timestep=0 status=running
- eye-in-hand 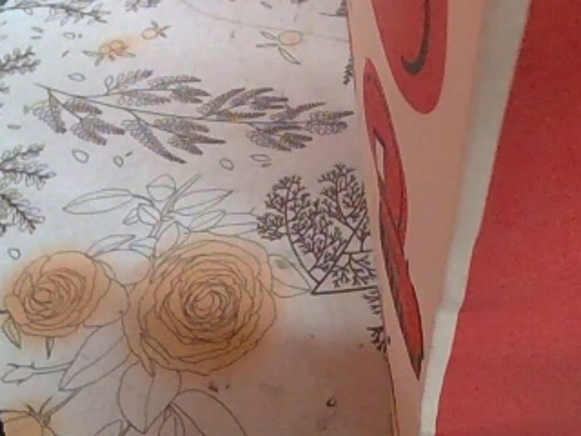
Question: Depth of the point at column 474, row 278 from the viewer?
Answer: 8.2 cm.

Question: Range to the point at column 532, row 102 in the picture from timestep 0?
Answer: 6.1 cm.

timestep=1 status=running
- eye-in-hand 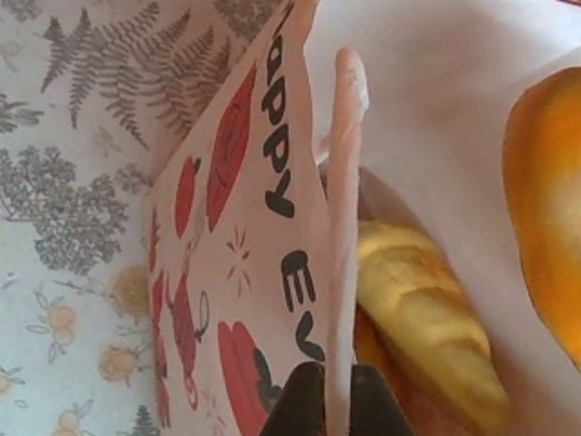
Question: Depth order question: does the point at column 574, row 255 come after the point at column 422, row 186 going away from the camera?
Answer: No.

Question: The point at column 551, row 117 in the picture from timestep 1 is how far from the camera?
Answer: 15.3 cm.

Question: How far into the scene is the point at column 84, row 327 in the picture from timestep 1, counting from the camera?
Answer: 38.7 cm.

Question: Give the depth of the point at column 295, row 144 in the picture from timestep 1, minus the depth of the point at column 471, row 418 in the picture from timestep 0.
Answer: 5.5 cm.

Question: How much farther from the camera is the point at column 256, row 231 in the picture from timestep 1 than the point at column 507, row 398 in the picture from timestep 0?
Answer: 8.5 cm.

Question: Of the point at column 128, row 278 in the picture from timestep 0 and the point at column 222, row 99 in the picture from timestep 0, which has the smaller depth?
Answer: The point at column 128, row 278 in the picture from timestep 0.

